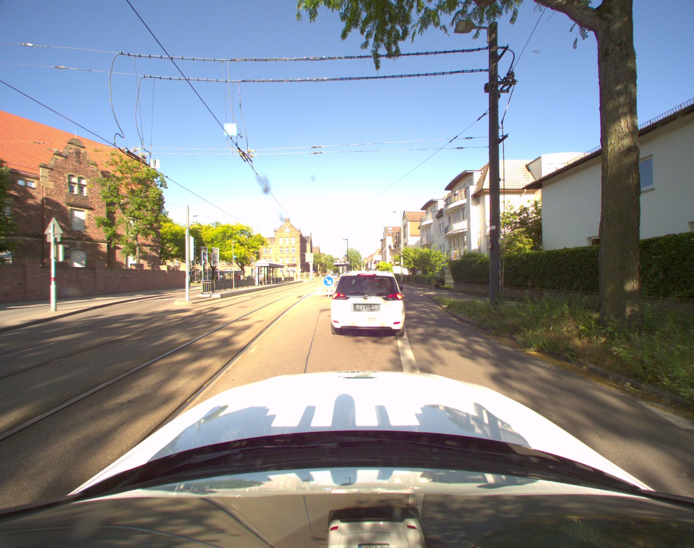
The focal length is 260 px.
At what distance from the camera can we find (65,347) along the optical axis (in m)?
5.95

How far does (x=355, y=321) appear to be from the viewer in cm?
588

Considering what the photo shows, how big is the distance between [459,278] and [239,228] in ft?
154

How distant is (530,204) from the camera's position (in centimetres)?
1941

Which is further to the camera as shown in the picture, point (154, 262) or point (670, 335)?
point (154, 262)

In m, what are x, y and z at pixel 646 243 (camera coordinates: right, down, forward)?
(7.87, -0.75, 6.94)

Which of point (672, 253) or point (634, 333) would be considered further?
point (672, 253)

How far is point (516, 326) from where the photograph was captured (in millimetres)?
5997

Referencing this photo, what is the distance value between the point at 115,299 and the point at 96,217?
19.4 meters

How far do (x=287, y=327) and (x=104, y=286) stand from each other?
22287mm

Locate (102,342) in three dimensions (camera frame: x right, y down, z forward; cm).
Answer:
(-602, 167, 627)

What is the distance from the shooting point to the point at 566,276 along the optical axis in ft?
31.0

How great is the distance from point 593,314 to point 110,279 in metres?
29.7

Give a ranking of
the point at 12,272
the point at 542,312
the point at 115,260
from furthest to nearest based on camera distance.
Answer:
the point at 115,260
the point at 12,272
the point at 542,312

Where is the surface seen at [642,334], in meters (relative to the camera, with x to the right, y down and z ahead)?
(4.64, 0.97, 4.15)

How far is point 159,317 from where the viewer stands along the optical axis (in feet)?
33.0

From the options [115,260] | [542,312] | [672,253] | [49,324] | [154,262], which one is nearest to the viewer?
[542,312]

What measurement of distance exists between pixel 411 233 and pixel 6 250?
1864 inches

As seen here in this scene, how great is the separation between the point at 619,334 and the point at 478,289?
39.4ft

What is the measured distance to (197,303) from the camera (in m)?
14.8

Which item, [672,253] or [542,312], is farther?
[672,253]

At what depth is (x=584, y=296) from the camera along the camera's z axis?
16.4 feet

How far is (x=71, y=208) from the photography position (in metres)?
30.2
